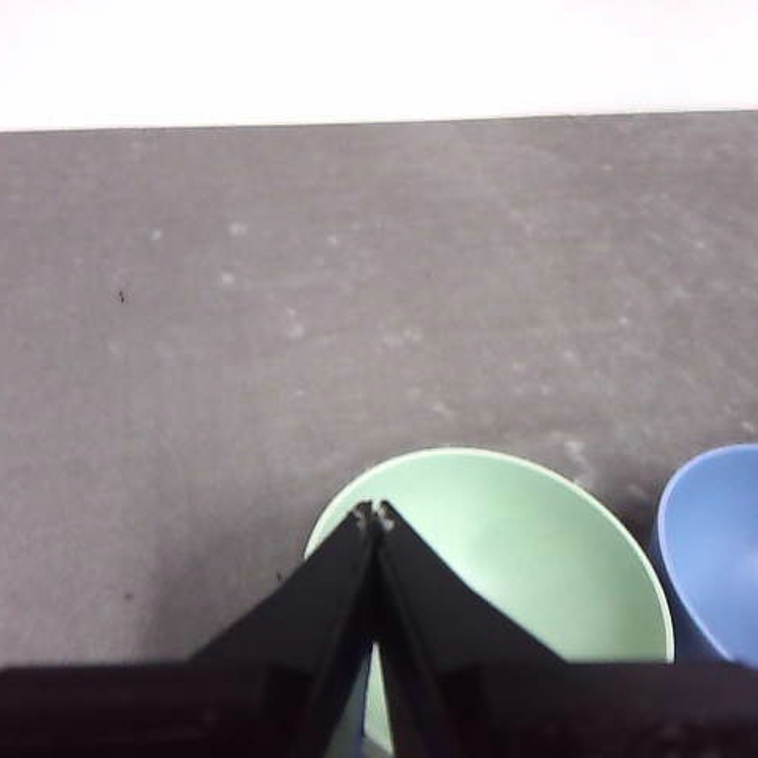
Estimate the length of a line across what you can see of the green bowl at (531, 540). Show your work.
Actual size ≈ 14.2 cm
Opposite edges: (350, 481), (667, 607)
Size in pixels = sqrt((667 - 350)^2 + (607 - 481)^2) = 341 px
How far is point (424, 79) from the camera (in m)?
0.79
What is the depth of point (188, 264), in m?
0.57
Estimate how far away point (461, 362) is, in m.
0.51
